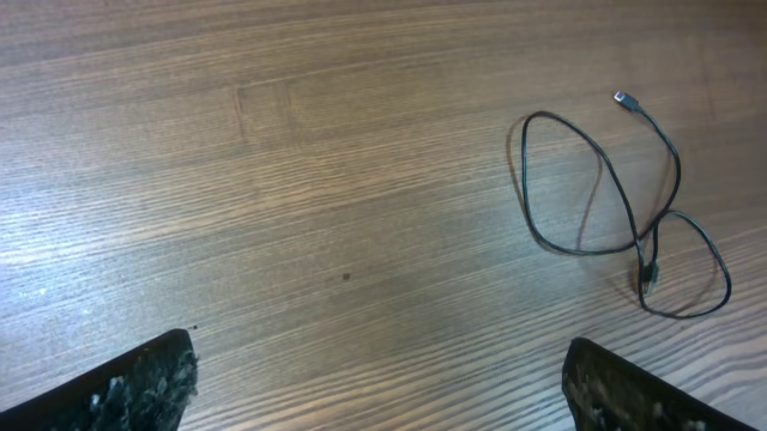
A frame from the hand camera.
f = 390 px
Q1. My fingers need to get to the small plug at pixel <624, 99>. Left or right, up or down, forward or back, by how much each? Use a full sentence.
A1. Using the gripper's own axes, the move from the fingertips to the small plug at pixel <624, 99> is 238 mm right, 8 mm up and 323 mm forward.

